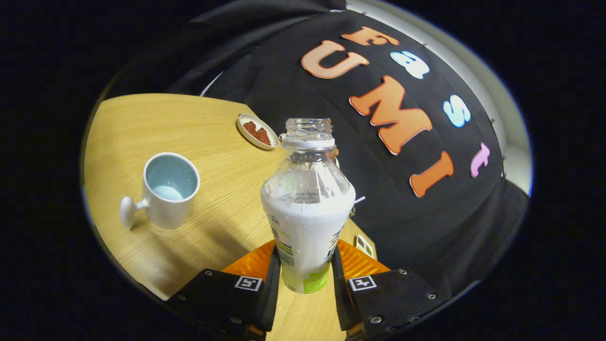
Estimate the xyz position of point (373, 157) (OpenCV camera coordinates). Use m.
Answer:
(0.303, -0.098, 0.656)

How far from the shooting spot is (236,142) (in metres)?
0.466

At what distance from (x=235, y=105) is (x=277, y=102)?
0.770ft

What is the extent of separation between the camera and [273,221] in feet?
0.281

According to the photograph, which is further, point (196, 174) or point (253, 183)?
point (253, 183)

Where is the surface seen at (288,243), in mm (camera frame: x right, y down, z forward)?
(-12, 48, 89)

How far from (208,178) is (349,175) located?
59.4cm

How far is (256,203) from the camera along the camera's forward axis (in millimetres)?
340

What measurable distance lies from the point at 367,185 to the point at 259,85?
84.0cm

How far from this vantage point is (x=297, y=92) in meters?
0.661

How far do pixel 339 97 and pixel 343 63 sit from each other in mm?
237

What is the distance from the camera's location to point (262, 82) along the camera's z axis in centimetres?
68.5

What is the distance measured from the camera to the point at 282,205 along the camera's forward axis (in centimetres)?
7.7

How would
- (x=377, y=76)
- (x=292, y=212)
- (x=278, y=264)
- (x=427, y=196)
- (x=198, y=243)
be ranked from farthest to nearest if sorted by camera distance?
1. (x=427, y=196)
2. (x=377, y=76)
3. (x=198, y=243)
4. (x=278, y=264)
5. (x=292, y=212)

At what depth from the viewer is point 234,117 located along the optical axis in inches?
23.33

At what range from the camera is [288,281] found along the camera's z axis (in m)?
0.127

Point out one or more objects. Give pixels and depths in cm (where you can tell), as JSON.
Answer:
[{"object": "white cup", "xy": [168, 192]}, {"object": "clear plastic bottle", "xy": [307, 208]}, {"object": "small round coaster", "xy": [257, 131], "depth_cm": 60.4}]

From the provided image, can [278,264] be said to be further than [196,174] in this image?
No
